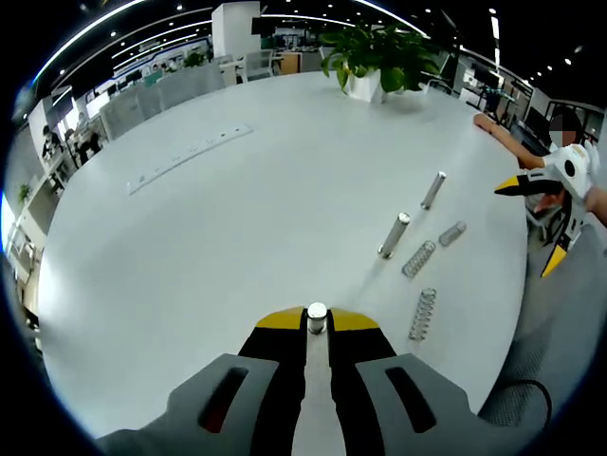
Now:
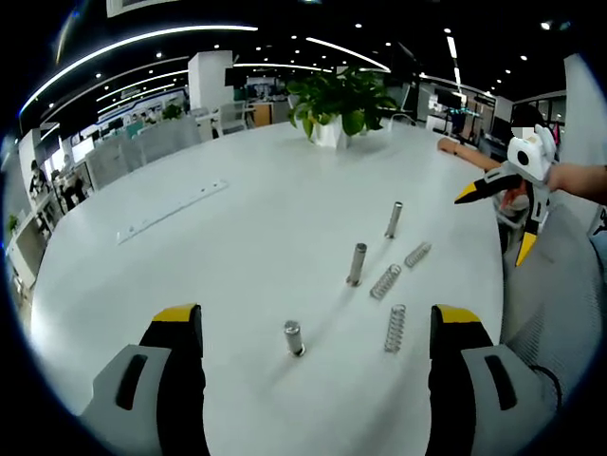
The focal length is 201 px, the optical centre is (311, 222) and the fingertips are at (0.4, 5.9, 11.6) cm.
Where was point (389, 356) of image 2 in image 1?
[412, 345]
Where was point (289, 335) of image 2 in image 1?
[313, 319]
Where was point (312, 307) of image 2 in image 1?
[338, 278]
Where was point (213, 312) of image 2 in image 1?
[229, 274]
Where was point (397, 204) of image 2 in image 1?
[441, 176]
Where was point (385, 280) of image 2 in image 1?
[419, 258]
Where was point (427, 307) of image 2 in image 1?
[455, 295]
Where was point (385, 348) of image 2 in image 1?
[410, 336]
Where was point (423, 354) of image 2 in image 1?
[444, 348]
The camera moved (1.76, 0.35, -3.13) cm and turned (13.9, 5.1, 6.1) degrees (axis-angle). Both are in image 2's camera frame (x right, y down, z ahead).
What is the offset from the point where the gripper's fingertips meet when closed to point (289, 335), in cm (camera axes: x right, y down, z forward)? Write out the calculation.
Match in image 1: (313, 319)
Lens distortion: too large to triangulate
Estimated depth ≈ 12.6 cm
Right of the camera ≈ -1.6 cm
Down from the camera ≈ 8.1 cm
From the fingertips = (right, down, depth) - fingertips = (-1.6, 8.1, 12.6) - (0.4, 5.9, 11.6) = (-2.0, 2.2, 1.0) cm
Would closing now pinch that exact spot? no
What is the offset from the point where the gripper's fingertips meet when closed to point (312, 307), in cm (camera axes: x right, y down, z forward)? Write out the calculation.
Match in image 1: (338, 278)
Lens distortion: too large to triangulate
Estimated depth ≈ 20.1 cm
Right of the camera ≈ 0.1 cm
Down from the camera ≈ 9.1 cm
From the fingertips = (right, down, depth) - fingertips = (0.1, 9.1, 20.1) - (0.4, 5.9, 11.6) = (-0.3, 3.2, 8.5) cm
Would closing now pinch that exact spot? no
